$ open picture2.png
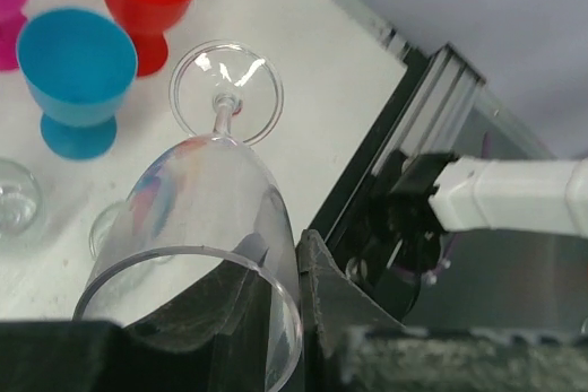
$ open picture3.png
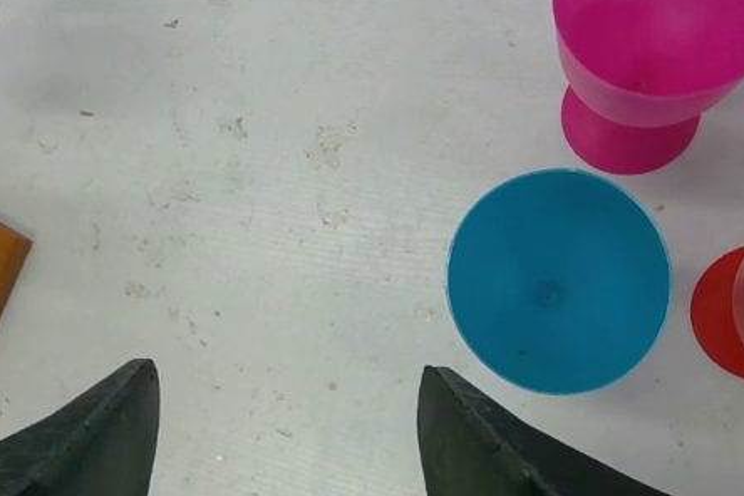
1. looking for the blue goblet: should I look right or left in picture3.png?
right
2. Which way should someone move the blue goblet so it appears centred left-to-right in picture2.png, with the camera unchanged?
right
